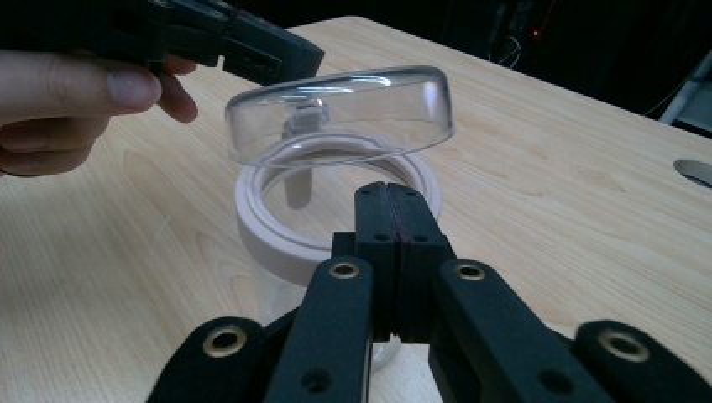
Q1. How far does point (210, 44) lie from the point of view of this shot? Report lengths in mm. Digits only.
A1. 140

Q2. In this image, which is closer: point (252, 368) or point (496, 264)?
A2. point (252, 368)

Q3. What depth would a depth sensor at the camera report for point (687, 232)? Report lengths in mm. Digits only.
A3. 270

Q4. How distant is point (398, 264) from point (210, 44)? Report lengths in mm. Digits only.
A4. 115

